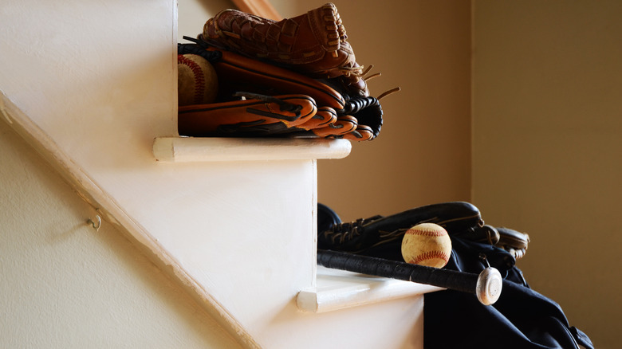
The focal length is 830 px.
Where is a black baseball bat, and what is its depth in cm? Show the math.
Pixel: (418, 273)
Opposite edges: (317, 256), (501, 288)
Apparent span = √((501 − 317)² + (288 − 256)²) = 187 px
Real span ≈ 27.7 cm
Distance = focal length × real span / apparent span = 830 × 27.7 / 187 = 122.9 cm
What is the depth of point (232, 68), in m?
1.108
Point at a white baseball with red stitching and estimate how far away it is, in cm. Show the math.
Pixel: (427, 245)
Opposite edges: (402, 242), (450, 249)
Apparent span = √((450 − 402)² + (249 − 242)²) = 49 px
Real span ≈ 8.0 cm
Distance = focal length × real span / apparent span = 830 × 8.0 / 49 = 135.5 cm
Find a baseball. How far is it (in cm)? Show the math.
Pixel: (195, 80)
Opposite edges: (189, 54), (201, 103)
Apparent span = √((201 − 189)² + (103 − 54)²) = 50 px
Real span ≈ 6.8 cm
Distance = focal length × real span / apparent span = 830 × 6.8 / 50 = 112.9 cm
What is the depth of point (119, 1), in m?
0.992
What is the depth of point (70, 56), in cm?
95.5
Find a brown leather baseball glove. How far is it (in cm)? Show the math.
Pixel: (275, 107)
Opposite edges: (181, 106), (382, 120)
Apparent span = √((382 − 181)² + (120 − 106)²) = 201 px
Real span ≈ 26.6 cm
Distance = focal length × real span / apparent span = 830 × 26.6 / 201 = 109.8 cm
